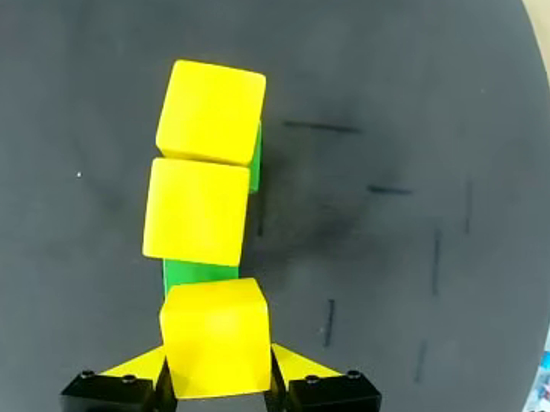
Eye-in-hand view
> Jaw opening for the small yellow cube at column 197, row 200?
3.0 cm
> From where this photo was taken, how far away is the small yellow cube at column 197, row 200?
9.5 cm
